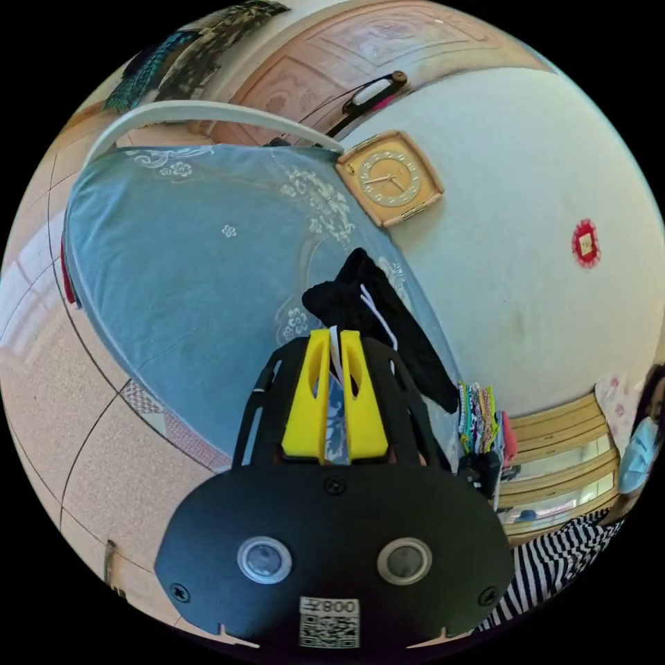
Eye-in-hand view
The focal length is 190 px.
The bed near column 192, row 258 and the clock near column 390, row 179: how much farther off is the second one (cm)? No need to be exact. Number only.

46

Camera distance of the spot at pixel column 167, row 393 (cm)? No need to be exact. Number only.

15

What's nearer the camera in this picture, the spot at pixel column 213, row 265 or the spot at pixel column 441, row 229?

spot at pixel column 213, row 265

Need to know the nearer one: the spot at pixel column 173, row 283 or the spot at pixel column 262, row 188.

spot at pixel column 173, row 283

